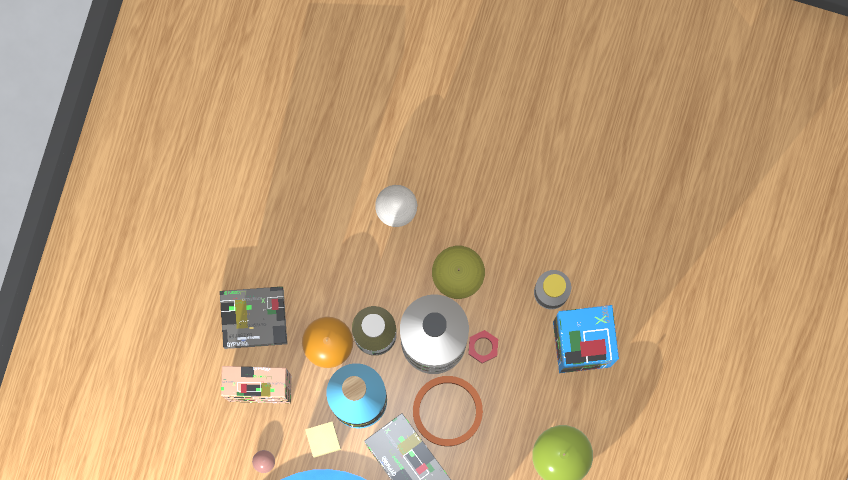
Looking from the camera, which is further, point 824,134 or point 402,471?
point 824,134

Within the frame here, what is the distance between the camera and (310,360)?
405.0cm

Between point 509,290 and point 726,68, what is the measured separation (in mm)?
423

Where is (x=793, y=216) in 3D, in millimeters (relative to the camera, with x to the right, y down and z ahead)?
(500, -32, 4110)

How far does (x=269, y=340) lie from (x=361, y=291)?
0.143 meters

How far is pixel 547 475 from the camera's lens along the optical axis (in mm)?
4015

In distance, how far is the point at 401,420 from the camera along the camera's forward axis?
386.5 centimetres

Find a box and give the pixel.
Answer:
(256, 384)

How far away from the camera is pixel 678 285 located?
13.452 ft

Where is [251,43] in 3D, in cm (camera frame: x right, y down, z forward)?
(-23.5, -26.7, 413.4)

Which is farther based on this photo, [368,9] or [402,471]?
[368,9]

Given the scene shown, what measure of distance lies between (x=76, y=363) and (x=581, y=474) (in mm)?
694

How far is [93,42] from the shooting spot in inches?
157.75

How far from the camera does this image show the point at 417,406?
4059 mm

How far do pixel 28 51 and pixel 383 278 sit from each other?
1189 mm

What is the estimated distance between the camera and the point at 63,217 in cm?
410.9

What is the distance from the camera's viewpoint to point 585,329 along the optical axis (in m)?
3.909
